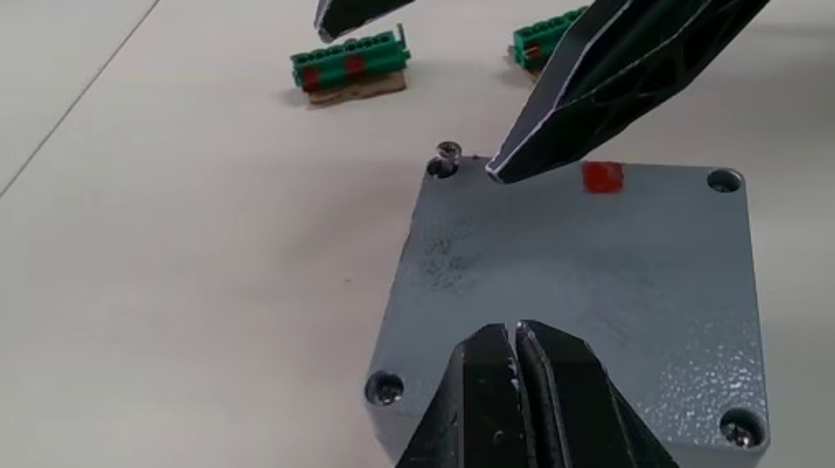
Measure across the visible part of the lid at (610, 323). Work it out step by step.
Physical size ≈ 7.8 cm
Edges: (390, 288), (763, 348)
Size in the image = √((763 - 390)² + (348 - 288)²) = 378 px
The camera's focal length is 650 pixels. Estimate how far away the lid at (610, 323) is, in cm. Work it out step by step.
Distance from the camera = focal length × physical size / size in the image = 650 × 7.8 / 378 = 13.4 cm
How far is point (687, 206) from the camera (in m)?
0.148
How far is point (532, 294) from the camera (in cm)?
14.0
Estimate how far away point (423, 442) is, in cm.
6.9
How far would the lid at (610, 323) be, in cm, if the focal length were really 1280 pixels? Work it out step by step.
Distance from the camera = focal length × physical size / size in the image = 1280 × 7.8 / 378 = 26.4 cm
